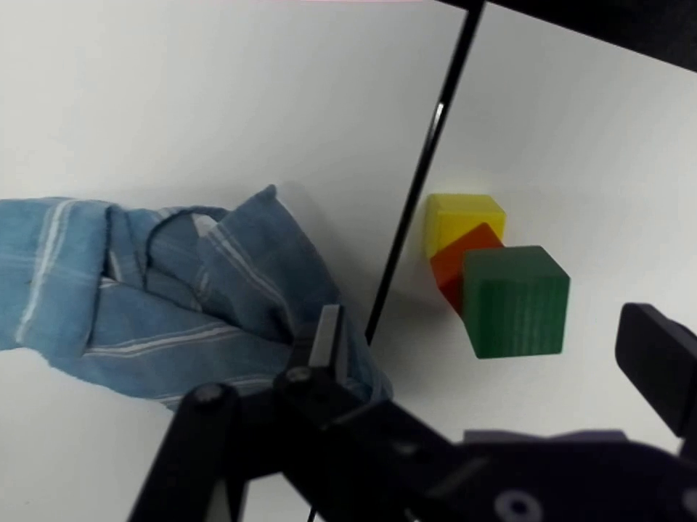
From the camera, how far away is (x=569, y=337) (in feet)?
1.506

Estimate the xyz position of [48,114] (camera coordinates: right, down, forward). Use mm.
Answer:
(-215, -105, 402)

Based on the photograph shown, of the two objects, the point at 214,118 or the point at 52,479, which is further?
the point at 52,479

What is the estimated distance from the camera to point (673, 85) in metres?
0.372

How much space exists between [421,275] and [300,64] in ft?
0.611

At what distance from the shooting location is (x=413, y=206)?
414 millimetres

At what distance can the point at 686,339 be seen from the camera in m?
0.129

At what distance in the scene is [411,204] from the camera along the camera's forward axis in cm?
41.4

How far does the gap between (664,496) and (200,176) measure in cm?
38.3

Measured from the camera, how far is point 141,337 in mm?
411

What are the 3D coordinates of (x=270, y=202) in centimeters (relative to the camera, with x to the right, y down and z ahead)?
(-5.8, -4.4, 40.6)

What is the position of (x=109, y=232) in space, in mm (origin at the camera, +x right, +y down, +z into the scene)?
(-172, -21, 398)

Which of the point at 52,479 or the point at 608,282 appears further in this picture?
the point at 52,479

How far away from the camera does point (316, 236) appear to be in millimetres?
425

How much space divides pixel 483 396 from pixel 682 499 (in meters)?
0.430

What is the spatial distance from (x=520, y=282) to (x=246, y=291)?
202mm

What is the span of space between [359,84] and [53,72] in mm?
214

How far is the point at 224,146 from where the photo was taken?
0.403 m

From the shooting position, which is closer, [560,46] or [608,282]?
[560,46]

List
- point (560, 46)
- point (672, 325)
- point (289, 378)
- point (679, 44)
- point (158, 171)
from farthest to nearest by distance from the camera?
point (679, 44) → point (158, 171) → point (560, 46) → point (672, 325) → point (289, 378)

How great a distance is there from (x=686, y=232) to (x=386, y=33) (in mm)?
288

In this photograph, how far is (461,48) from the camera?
0.371 m

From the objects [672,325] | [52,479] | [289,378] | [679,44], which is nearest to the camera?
[289,378]
